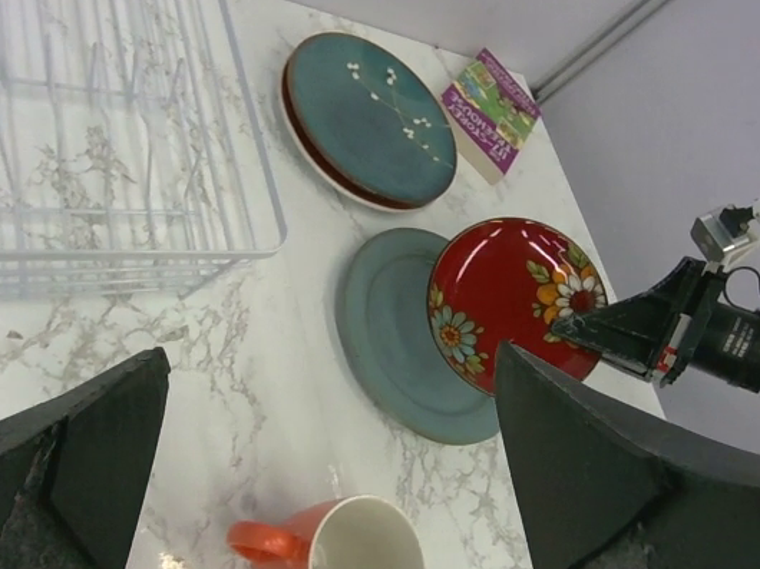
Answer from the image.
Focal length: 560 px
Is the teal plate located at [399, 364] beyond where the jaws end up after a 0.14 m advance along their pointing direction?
yes
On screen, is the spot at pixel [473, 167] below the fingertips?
no
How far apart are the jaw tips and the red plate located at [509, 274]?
~0.376 m
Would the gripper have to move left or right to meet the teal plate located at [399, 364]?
right
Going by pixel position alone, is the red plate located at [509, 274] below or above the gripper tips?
above
